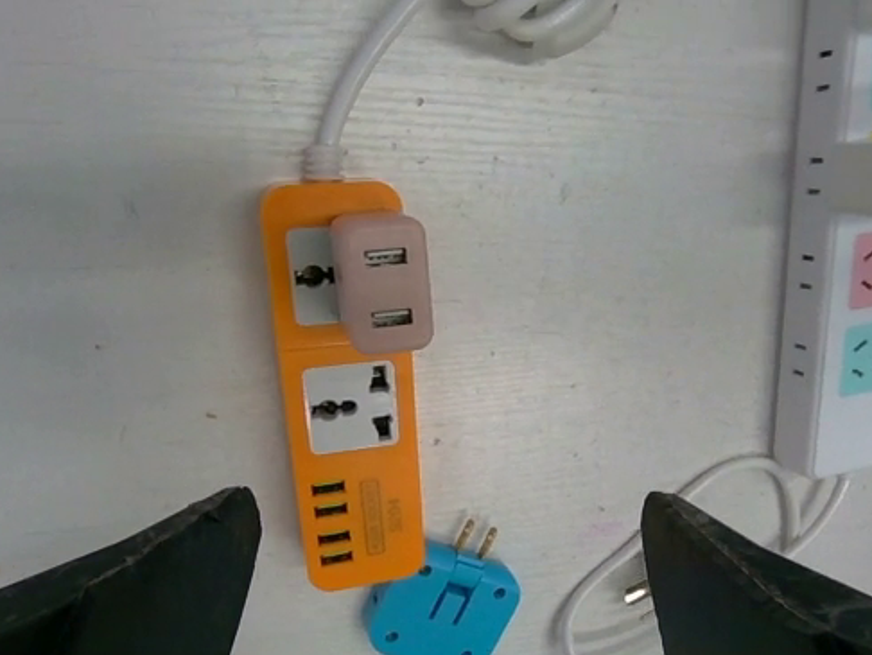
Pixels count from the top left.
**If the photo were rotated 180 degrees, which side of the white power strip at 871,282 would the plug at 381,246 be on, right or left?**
Right.

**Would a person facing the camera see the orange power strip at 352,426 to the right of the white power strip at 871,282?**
Yes.

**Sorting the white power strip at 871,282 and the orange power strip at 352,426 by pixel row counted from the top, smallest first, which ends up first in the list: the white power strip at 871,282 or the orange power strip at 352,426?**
The white power strip.

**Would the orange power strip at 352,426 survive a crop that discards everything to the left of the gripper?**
No.

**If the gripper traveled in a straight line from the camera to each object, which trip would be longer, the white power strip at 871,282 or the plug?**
The white power strip.

